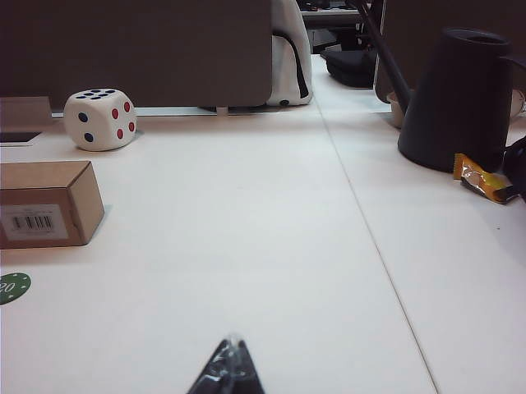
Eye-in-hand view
Aligning the TCP with the long brown rectangular box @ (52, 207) requires a shift to the left.
The gap between the jaw tips and the green chip is about 0.320 m.
In the pointing direction, the distance still to close between the jaws and the long brown rectangular box is 0.235 m.
